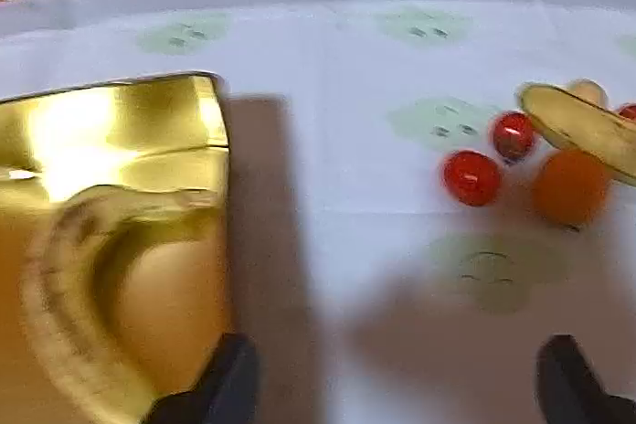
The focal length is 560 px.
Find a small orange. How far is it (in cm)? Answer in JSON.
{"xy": [570, 186], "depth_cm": 26.4}
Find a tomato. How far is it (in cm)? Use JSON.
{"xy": [469, 174], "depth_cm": 27.6}
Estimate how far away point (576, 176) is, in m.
0.26
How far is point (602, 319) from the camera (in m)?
0.25
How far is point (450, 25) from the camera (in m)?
0.38
